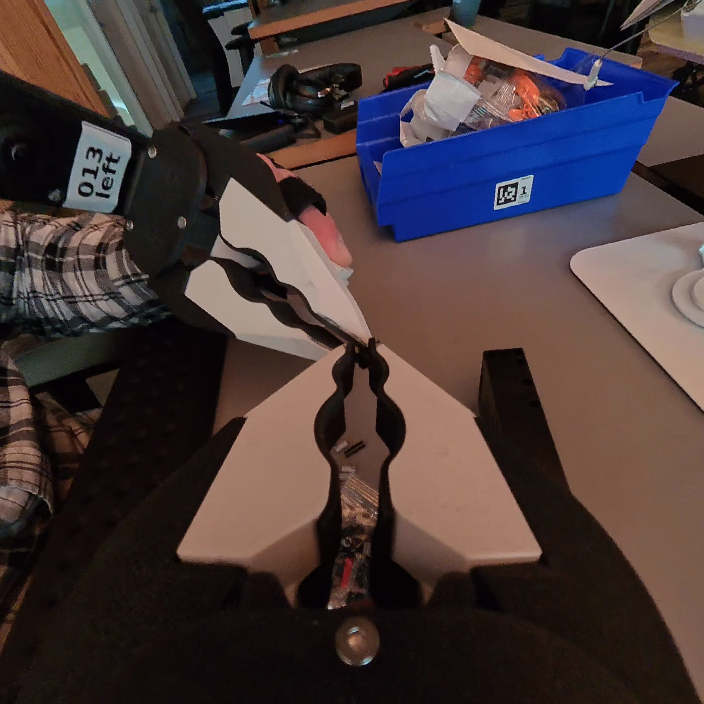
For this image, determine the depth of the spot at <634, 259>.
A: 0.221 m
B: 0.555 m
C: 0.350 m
C
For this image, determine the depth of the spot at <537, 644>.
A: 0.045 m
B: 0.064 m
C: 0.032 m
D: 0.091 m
A
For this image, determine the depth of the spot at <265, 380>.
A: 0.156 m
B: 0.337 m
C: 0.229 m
B
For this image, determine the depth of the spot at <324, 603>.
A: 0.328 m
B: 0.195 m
B
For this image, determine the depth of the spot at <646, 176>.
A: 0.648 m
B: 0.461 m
B
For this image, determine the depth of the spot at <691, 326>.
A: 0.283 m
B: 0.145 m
A
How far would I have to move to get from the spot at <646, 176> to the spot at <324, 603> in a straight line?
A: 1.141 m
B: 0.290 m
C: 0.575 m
C
